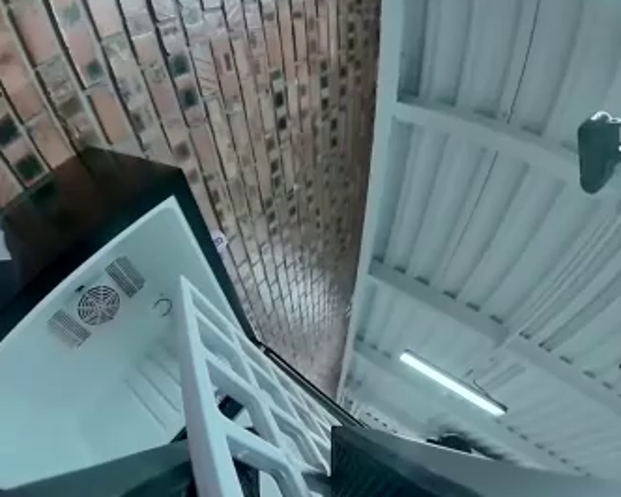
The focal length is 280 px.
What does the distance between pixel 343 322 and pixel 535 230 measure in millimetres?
1772

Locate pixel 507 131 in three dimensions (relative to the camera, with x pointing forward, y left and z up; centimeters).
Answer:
(134.2, -104.8, 65.3)

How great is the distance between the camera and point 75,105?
0.404 m

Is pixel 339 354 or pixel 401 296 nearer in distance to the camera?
pixel 401 296

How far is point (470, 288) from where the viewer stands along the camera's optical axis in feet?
7.419

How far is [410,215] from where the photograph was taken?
223.1cm

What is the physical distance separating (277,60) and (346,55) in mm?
393

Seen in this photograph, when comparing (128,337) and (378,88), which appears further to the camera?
(378,88)

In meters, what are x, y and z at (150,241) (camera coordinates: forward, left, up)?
(0.420, 0.258, 0.017)

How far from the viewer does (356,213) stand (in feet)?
5.705

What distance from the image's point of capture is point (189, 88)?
23.30 inches

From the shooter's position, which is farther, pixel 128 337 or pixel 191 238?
pixel 128 337

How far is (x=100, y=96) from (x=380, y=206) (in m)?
2.148

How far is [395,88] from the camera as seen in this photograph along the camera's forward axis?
58.27 inches

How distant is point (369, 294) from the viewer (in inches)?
123.83

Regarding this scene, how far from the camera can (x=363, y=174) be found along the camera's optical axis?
62.99 inches

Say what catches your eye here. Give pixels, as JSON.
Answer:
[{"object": "shelf", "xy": [240, 406]}]

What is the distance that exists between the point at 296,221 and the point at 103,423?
98.8 centimetres
